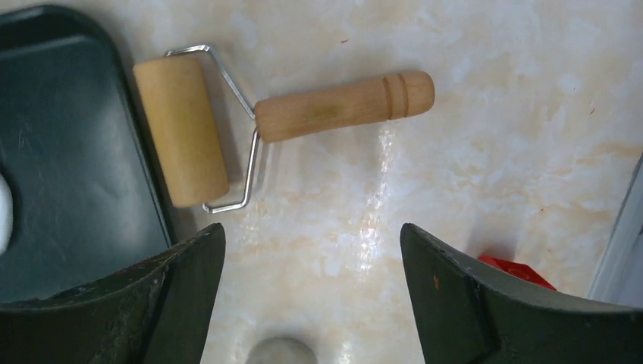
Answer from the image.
**Question:** To have a horizontal scan of the image reach the white dough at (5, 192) only after the wooden handle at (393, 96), should it begin at the left or right edge?
**Answer:** Right

**Question:** To come at the white dough from its side facing away from the gripper, should you approach it from its left or right, in the camera's view?
**Answer:** Left

**Question:** Where would you grab the black tray at (90, 223), its right or left side, to pull it out toward the nearest side edge of the image?
**Answer:** Left

